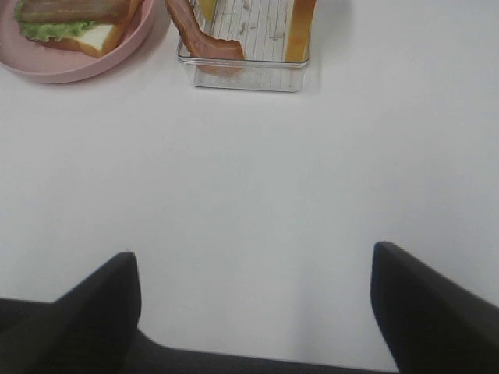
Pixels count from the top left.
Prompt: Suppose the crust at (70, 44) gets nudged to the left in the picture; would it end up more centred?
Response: no

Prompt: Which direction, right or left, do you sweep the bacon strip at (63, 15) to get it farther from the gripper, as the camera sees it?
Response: left

